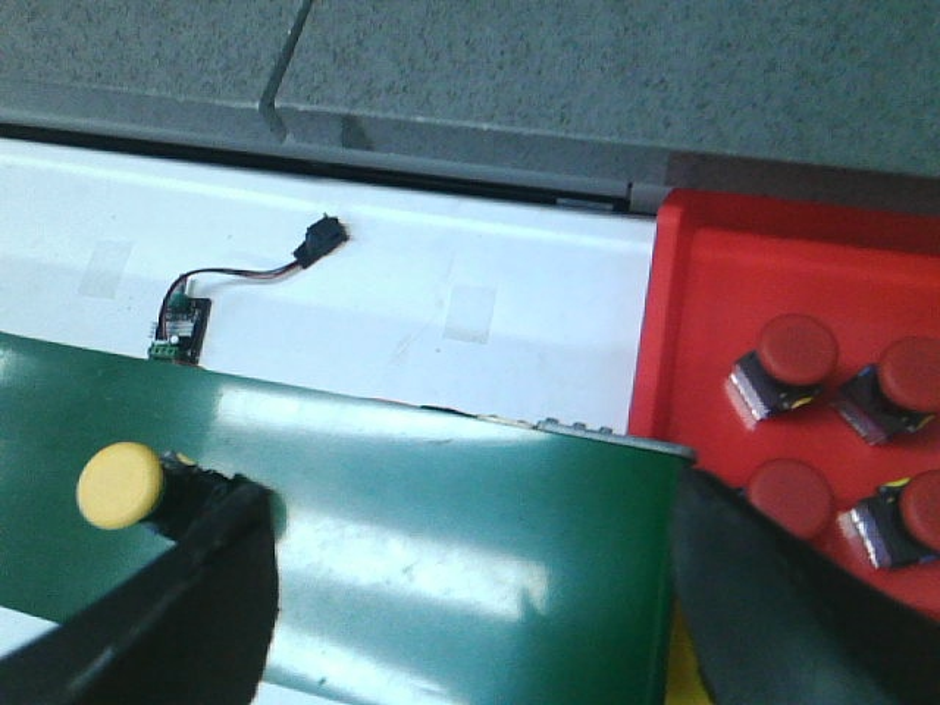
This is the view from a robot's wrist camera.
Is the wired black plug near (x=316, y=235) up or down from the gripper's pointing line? down
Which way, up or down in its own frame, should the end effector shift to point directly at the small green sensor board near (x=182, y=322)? down
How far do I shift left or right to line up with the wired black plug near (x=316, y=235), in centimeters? left by 11.0 centimeters
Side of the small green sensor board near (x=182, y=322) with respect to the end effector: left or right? left
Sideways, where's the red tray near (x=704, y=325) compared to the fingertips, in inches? right by 5.7 inches
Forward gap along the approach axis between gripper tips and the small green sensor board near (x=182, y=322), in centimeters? 37.5 centimeters
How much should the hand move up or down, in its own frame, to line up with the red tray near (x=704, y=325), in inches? down by 3.2 inches
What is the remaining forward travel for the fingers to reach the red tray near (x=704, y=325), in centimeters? 32.9 centimeters
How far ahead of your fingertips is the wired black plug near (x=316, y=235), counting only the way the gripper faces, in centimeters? 40.3 centimeters
